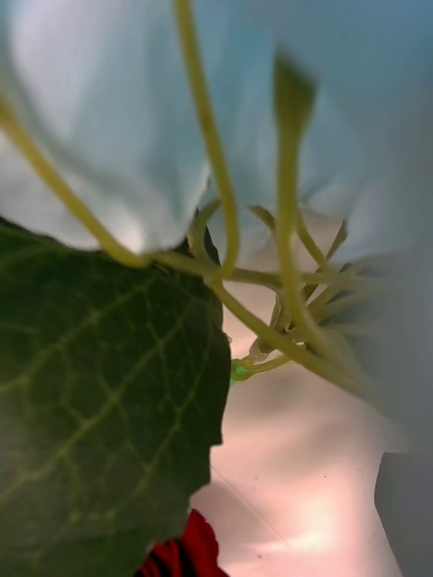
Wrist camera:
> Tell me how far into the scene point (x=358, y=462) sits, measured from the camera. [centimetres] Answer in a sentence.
The camera is separated from point (x=358, y=462) by 14.1 cm.
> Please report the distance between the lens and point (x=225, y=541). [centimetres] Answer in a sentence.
From the look of it, point (x=225, y=541) is 17.7 cm from the camera.
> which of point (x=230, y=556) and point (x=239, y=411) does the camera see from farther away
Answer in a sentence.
Between point (x=230, y=556) and point (x=239, y=411), the more distant from the lens is point (x=230, y=556).
